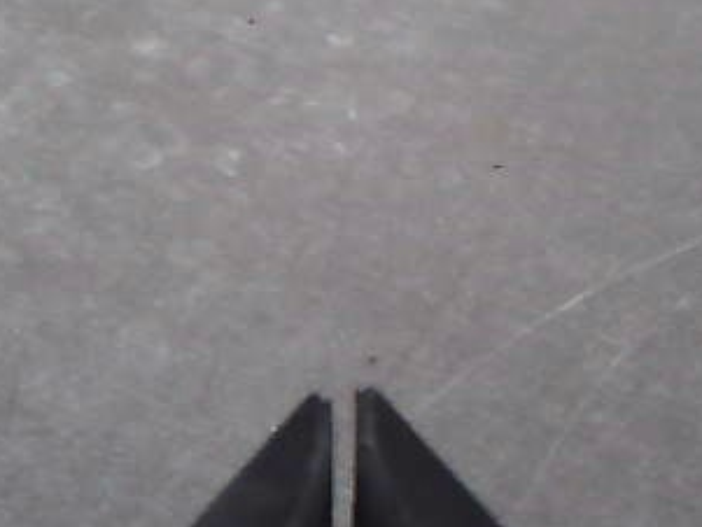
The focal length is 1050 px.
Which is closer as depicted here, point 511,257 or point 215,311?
point 215,311

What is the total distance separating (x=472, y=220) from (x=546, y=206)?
0.122ft

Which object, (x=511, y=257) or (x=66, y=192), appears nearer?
(x=66, y=192)

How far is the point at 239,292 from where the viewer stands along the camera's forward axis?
317 mm

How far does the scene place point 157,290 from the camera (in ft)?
1.017

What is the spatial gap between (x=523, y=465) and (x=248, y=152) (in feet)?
0.503

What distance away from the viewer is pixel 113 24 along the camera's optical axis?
42.9cm

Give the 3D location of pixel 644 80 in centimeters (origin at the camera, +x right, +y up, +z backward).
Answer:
(14.2, 8.9, -50.7)

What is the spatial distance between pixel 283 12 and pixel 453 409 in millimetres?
244

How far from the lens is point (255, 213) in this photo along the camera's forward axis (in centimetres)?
35.0

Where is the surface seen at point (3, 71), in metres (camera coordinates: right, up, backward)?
(-0.128, 0.071, -0.383)

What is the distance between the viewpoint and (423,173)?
1.293 ft

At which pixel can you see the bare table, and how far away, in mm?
(45, 136), 357 mm

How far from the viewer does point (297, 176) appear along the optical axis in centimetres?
37.4

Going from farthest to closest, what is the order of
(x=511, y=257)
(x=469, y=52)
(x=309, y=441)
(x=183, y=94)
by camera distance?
(x=469, y=52) > (x=183, y=94) > (x=511, y=257) > (x=309, y=441)

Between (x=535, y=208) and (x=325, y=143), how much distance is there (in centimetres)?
8.2

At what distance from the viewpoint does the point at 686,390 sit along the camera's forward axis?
32.9cm

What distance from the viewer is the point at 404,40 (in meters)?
0.480
